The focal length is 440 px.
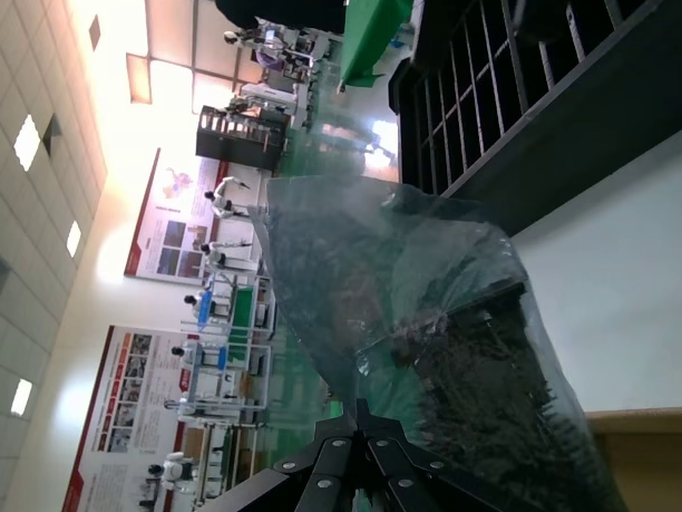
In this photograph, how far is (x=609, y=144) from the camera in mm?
400

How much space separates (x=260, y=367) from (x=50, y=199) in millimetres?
3642

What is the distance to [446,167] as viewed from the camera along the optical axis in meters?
0.584

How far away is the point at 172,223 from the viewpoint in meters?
7.664

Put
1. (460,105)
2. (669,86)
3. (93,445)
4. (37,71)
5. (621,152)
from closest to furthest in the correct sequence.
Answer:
(669,86) → (621,152) → (460,105) → (37,71) → (93,445)

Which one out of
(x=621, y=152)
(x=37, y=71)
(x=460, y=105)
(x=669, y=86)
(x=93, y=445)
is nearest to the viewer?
(x=669, y=86)

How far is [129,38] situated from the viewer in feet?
22.854

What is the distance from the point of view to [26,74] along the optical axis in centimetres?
464.7

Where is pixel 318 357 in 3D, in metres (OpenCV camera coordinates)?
(-0.011, 0.047, 0.202)

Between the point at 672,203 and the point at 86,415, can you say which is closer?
the point at 672,203

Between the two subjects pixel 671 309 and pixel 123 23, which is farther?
pixel 123 23

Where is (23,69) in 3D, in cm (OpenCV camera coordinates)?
(-340.5, -199.9, 460.7)

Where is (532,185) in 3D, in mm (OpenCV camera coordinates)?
(205, -75, 467)

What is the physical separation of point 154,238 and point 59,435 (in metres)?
3.300

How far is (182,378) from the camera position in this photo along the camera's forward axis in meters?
6.829

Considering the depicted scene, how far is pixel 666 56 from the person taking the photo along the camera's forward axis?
30.2cm

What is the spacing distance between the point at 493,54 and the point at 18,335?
6.671 m

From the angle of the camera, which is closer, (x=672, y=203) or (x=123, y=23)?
(x=672, y=203)

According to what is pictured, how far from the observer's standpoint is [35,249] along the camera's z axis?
5.576m

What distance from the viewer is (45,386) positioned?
644.4cm

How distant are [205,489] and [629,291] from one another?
6.566 meters

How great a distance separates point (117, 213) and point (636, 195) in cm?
829.5

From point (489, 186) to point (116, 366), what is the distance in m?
7.470
